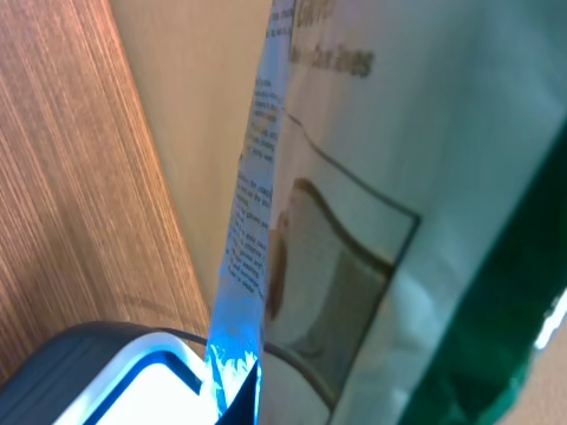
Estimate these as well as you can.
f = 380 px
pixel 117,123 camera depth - 11.3 in
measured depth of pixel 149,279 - 11.9 in
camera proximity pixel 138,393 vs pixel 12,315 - Pixel 138,393
